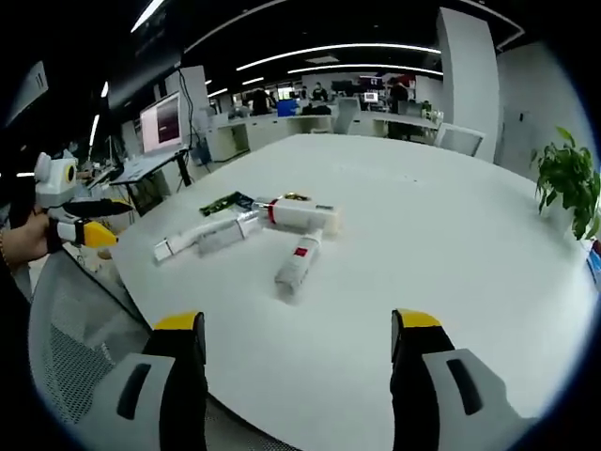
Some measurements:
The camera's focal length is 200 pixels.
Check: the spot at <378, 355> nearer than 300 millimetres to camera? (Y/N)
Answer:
Y
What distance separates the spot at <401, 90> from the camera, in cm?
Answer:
around 294.2 centimetres
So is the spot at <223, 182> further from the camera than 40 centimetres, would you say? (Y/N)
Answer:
Y
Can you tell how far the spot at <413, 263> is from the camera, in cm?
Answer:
around 25.6 centimetres
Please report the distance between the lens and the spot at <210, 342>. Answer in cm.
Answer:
around 19.2 centimetres
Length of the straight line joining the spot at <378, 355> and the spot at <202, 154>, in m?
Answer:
around 4.280 metres
